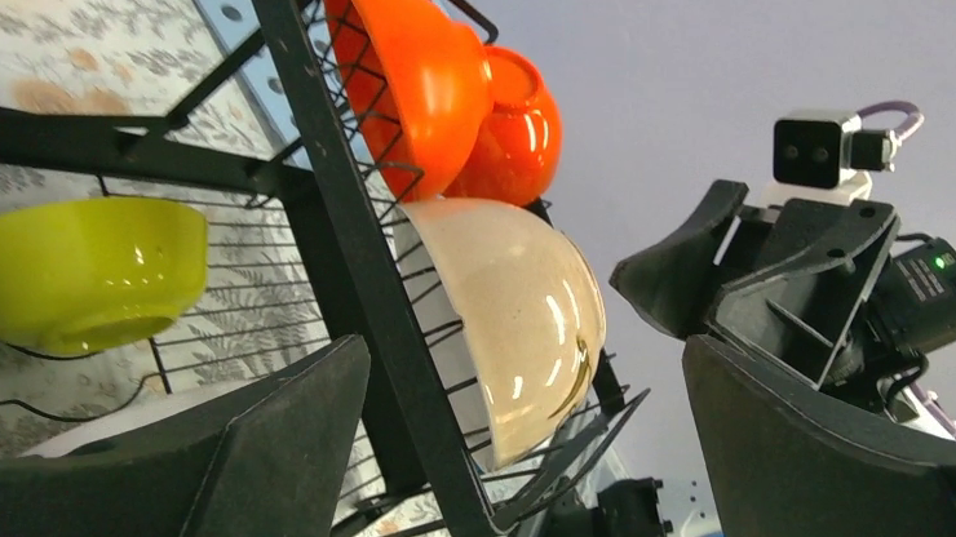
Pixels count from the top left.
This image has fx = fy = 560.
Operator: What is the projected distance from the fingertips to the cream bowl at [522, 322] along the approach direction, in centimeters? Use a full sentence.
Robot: Along the gripper's pointing direction, the cream bowl at [522, 322] lies ahead of the fingertips by 3 cm.
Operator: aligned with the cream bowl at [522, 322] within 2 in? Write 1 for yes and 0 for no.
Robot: 1
